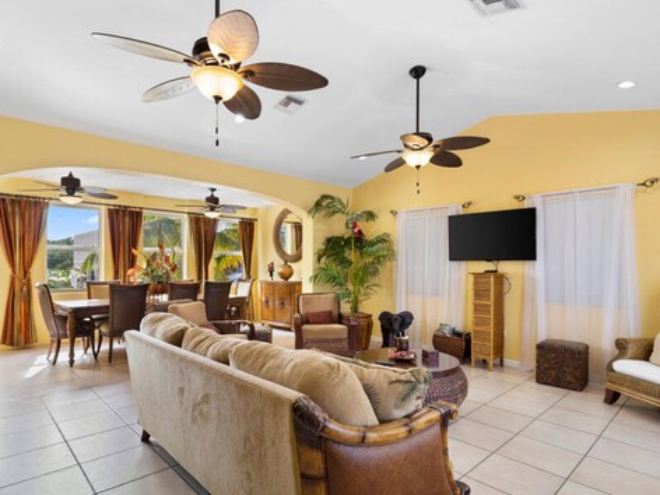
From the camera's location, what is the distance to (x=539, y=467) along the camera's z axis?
2.50 m

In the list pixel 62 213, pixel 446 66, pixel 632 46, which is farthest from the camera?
pixel 62 213

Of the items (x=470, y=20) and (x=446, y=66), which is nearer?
(x=470, y=20)

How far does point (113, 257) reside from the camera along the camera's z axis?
656 centimetres

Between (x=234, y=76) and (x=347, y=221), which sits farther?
(x=347, y=221)

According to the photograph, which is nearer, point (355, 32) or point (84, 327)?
point (355, 32)

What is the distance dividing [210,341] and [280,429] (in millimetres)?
883

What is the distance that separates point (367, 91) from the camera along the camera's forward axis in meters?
4.04

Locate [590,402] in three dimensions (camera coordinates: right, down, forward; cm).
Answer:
(250, 150, 379)

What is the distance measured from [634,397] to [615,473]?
1.36 m

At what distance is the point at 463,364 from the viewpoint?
512 cm

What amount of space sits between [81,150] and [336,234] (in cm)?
406

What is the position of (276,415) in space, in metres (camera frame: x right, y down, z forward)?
(-0.21, 0.63, 1.40)

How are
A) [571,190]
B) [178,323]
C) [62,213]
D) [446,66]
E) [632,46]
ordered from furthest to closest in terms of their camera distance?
[62,213], [571,190], [446,66], [632,46], [178,323]

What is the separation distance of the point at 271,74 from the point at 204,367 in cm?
163

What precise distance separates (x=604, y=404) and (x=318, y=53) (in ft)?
13.6

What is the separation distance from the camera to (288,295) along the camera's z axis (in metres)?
7.48

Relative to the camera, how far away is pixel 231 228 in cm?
869

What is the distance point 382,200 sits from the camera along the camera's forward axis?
21.4 ft

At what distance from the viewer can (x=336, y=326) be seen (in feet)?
16.9

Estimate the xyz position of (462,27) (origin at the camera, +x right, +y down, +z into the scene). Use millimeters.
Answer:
(959, -1615, 2986)

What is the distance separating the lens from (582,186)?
180 inches

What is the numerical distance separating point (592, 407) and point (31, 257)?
293 inches
